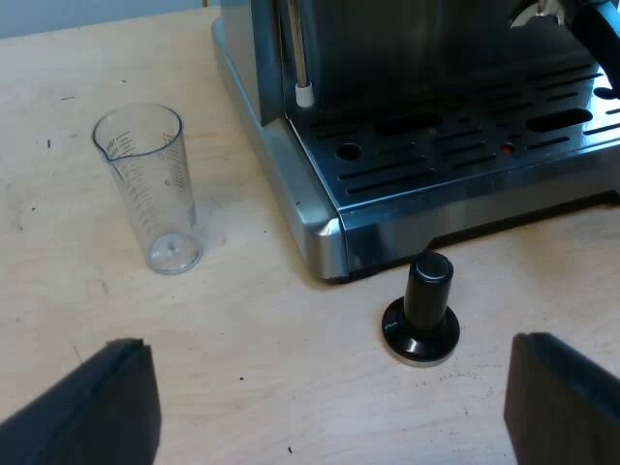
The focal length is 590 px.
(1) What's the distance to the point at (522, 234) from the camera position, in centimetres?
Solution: 44.4
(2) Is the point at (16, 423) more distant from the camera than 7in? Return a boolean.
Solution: false
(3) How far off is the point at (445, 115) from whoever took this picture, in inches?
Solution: 17.7
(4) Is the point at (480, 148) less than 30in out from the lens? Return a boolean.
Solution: true
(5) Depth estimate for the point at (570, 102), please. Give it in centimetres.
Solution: 46.2
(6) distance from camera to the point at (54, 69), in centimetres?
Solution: 59.4
